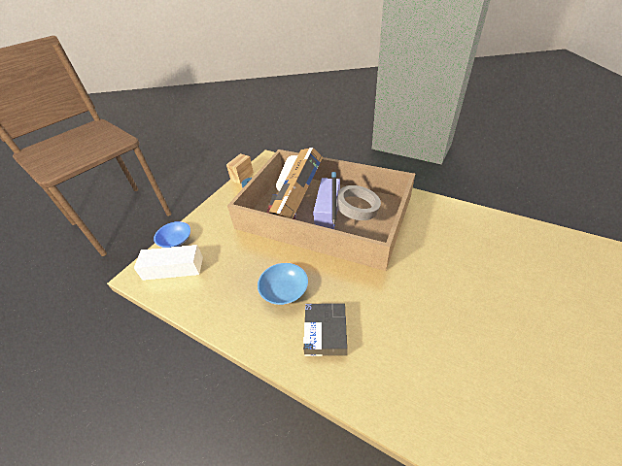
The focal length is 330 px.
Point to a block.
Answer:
(240, 168)

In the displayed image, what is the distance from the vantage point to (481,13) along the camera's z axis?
1.480 metres

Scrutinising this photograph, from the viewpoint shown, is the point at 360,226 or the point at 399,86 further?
the point at 399,86

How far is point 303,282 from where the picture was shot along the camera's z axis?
66.1 centimetres

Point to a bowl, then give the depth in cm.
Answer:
(282, 283), 67.4 cm

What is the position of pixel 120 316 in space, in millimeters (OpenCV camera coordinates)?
(-809, 358, 1384)

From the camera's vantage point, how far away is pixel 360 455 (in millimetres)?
982

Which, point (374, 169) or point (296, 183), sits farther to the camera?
point (374, 169)

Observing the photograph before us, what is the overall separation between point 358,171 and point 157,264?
1.727ft

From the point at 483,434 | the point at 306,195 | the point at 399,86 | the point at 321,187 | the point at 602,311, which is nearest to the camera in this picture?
the point at 483,434

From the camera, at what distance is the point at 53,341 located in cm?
132.2

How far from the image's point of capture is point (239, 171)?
921mm

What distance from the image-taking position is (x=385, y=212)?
812 millimetres

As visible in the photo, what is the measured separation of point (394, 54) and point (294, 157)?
1.285 metres

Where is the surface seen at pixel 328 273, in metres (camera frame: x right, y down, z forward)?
(0.038, 0.086, 0.691)

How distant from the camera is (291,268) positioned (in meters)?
0.685

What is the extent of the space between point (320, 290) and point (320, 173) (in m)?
0.374

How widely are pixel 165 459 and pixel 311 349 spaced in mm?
820

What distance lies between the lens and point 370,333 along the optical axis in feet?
1.932
